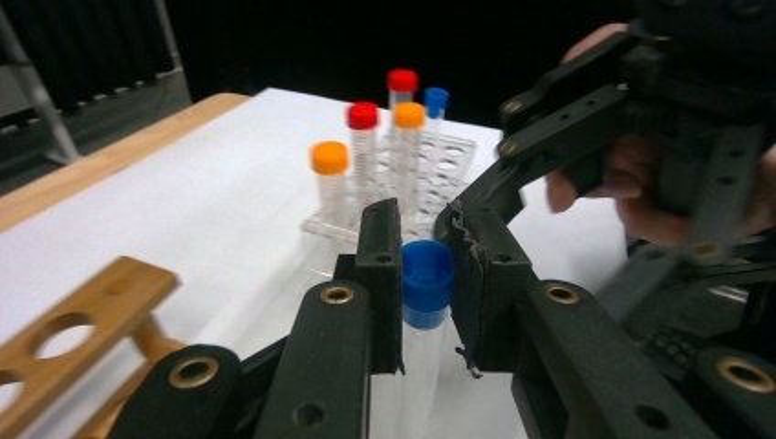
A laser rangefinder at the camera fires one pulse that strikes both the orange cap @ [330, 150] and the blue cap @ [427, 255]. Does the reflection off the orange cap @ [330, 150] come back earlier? no
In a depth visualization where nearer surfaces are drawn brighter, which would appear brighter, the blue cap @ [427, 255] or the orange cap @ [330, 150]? the blue cap
